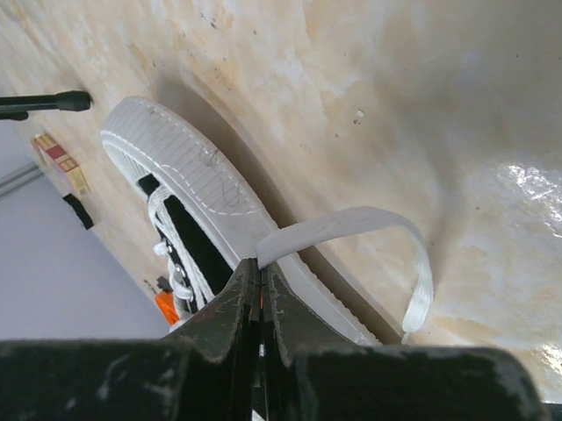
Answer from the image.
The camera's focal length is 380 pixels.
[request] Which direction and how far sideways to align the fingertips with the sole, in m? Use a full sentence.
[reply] To be in line with the sole, the fingertips should slide 0.056 metres to the left.
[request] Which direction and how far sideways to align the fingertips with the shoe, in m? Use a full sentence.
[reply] To be in line with the shoe, the fingertips should slide 0.025 metres to the left.
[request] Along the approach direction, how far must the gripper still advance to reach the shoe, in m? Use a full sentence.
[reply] Measured along the approach axis, the fingertips are short of the shoe by 0.037 metres.
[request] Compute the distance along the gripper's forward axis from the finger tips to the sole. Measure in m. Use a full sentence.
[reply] The forward offset of the sole from the gripper's fingertips along the gripper's pointing direction is 0.074 metres.
